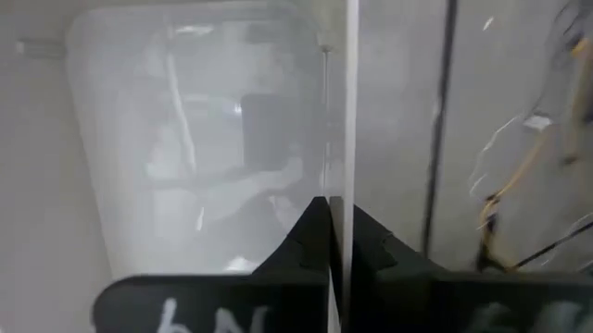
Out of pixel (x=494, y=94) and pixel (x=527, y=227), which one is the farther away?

Between pixel (x=527, y=227) and pixel (x=494, y=94), the one that lies farther from the camera is pixel (x=527, y=227).

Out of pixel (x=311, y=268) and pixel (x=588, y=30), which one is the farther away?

Between pixel (x=588, y=30) and pixel (x=311, y=268), the one that lies farther from the camera is pixel (x=588, y=30).

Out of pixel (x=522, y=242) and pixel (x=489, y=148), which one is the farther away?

Between pixel (x=489, y=148) and pixel (x=522, y=242), the one that lies farther from the camera is pixel (x=522, y=242).

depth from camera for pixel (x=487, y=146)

The camera depth at pixel (x=487, y=146) is 0.435 m.

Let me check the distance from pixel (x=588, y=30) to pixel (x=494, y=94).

From pixel (x=588, y=30) to pixel (x=494, y=94) it is 0.160 m.

